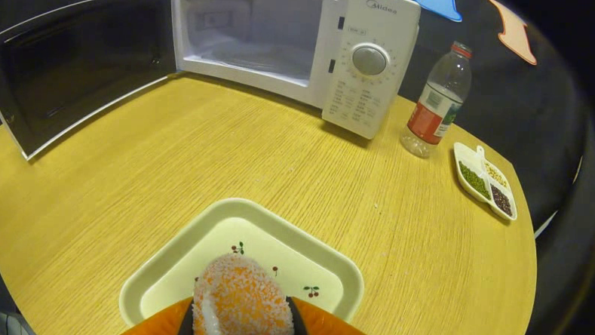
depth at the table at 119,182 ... 8.1 inches
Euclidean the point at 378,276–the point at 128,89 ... 18.3 inches
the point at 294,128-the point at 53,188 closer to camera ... the point at 53,188
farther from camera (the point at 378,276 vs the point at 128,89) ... the point at 128,89
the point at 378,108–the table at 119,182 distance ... 12.6 inches
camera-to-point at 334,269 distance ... 7.2 inches
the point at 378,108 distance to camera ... 11.3 inches
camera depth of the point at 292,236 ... 7.6 inches
